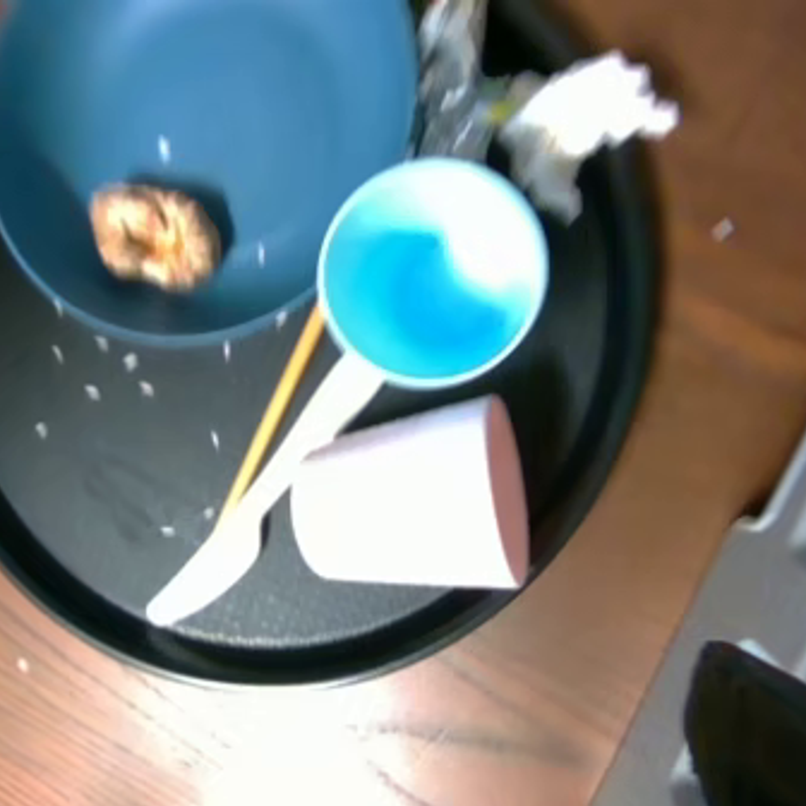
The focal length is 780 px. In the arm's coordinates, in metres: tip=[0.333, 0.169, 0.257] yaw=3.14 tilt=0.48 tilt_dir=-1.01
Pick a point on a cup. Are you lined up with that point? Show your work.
Cup: at (408, 514)
Where the gripper would land: (439, 509)
Offset right in the image ≈ -0.012 m
Offset up in the image ≈ -0.003 m
Image right, in the arm's axes = (cos(yaw), sin(yaw)) = (cos(3.14), sin(3.14)) = (-1.000, 0.002)
Image up, in the arm's axes = (-sin(yaw), cos(yaw)) = (-0.002, -1.000)
Move = offset right × image right + offset up × image up = -0.012 × (-1.000, 0.002) + (-0.003) × (-0.002, -1.000) = (0.012, 0.003) m
New position = tip + move = (0.333, 0.169) + (0.012, 0.003) = (0.345, 0.172) m
Length of the move = √(0.012² + 0.003²) = 0.012 m
Lined up (within 0.02 m)? 0.012 < 0.02, so yes
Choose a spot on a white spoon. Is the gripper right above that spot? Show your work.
White spoon: at (229, 552)
Where the gripper would land: (439, 509)
Offset right in the image ≈ -0.107 m
Offset up in the image ≈ -0.034 m
Image right, in the arm's axes = (cos(yaw), sin(yaw)) = (cos(3.14), sin(3.14)) = (-1.000, 0.002)
Image up, in the arm's axes = (-sin(yaw), cos(yaw)) = (-0.002, -1.000)
Move = offset right × image right + offset up × image up = -0.107 × (-1.000, 0.002) + (-0.034) × (-0.002, -1.000) = (0.107, 0.034) m
New position = tip + move = (0.333, 0.169) + (0.107, 0.034) = (0.440, 0.203) m
Length of the move = √(0.107² + 0.034²) = 0.112 m
Lined up (within 0.02 m)? 0.112 ≥ 0.02, so no
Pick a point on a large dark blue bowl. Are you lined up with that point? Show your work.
Large dark blue bowl: at (233, 99)
Where the gripper would land: (439, 509)
Offset right in the image ≈ -0.104 m
Offset up in the image ≈ 0.183 m
Image right, in the arm's axes = (cos(yaw), sin(yaw)) = (cos(3.14), sin(3.14)) = (-1.000, 0.002)
Image up, in the arm's axes = (-sin(yaw), cos(yaw)) = (-0.002, -1.000)
Move = offset right × image right + offset up × image up = -0.104 × (-1.000, 0.002) + 0.183 × (-0.002, -1.000) = (0.104, -0.183) m
New position = tip + move = (0.333, 0.169) + (0.104, -0.183) = (0.437, -0.014) m
Length of the move = √(0.104² + (-0.183)²) = 0.210 m
Lined up (within 0.02 m)? 0.210 ≥ 0.02, so no
